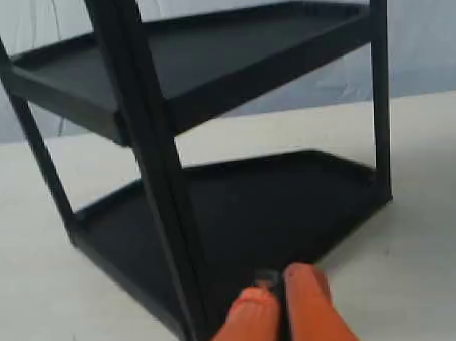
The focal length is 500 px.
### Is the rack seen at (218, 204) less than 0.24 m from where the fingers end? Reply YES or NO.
NO

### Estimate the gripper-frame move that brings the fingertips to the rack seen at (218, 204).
0.064 m left, then 0.129 m down, then 0.351 m forward

